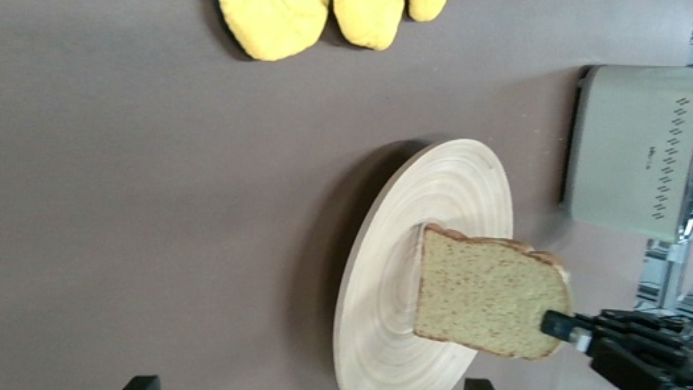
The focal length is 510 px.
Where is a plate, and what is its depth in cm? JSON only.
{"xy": [394, 374], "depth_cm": 52.6}
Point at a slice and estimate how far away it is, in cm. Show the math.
Location: (488, 288)
Endpoints: (420, 280), (571, 311)
Size in pixels = sqrt((571 - 420)**2 + (311 - 280)**2) = 154 px
Physical size ~ 14.2 cm
Depth = focal length * physical size / size in pixels = 510 * 14.2 / 154 = 47.0 cm
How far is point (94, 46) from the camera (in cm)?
27.7
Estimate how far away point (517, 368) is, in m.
0.86
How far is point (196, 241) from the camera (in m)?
0.35
